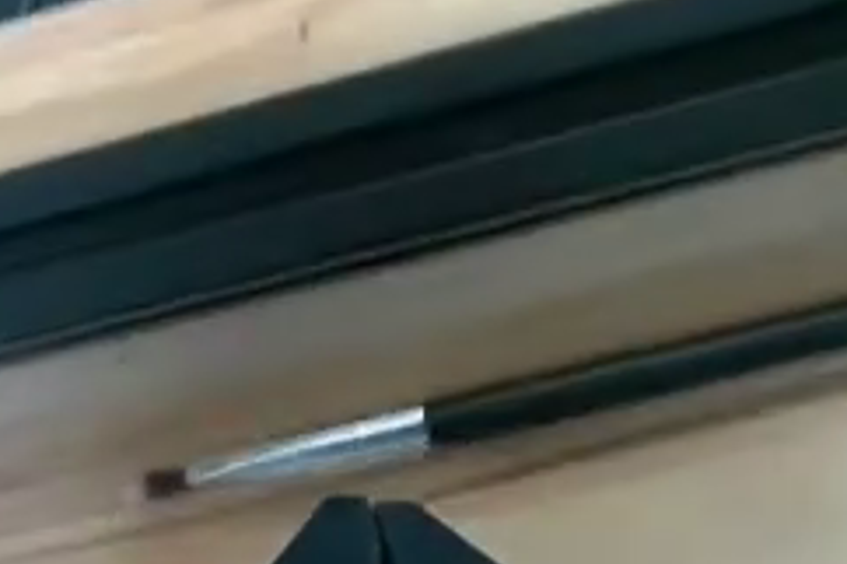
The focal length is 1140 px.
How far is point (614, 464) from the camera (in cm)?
13.6
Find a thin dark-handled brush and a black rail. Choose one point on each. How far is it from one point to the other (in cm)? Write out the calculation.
Thin dark-handled brush: at (712, 366), depth ≈ 13.5 cm
Black rail: at (190, 208), depth ≈ 12.9 cm
Offset in the image plane ≈ 6.4 cm
Depth offset = 13.5 - 12.9 = 0.6 cm
Distance = √(offset in the image plane² + depth offset²) = √(6.4² + 0.6²) = 6.4 cm
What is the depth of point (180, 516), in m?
0.143
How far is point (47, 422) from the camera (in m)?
0.146
